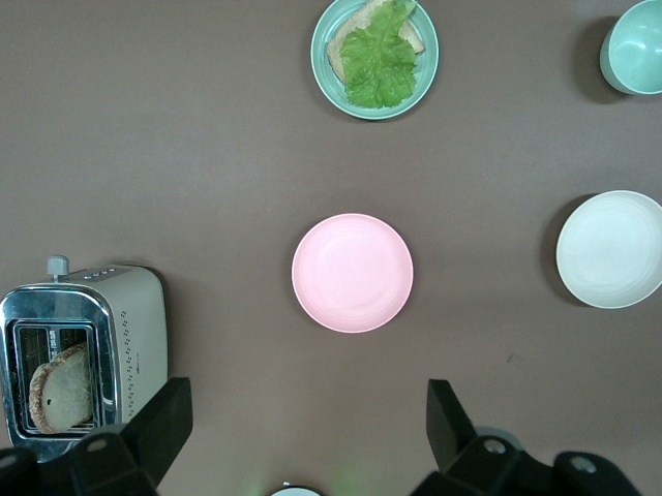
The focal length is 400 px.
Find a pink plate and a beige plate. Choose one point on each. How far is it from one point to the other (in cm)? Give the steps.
Pink plate: at (353, 273), depth ≈ 67.8 cm
Beige plate: at (610, 249), depth ≈ 67.0 cm
Offset in the image plane ≈ 43.6 cm
Depth offset = 67.8 - 67.0 = 0.8 cm
Distance = √(offset in the image plane² + depth offset²) = √(43.6² + 0.8²) = 43.6 cm
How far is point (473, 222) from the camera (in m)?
0.676
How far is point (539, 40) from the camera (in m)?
0.643
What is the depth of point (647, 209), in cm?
65.3
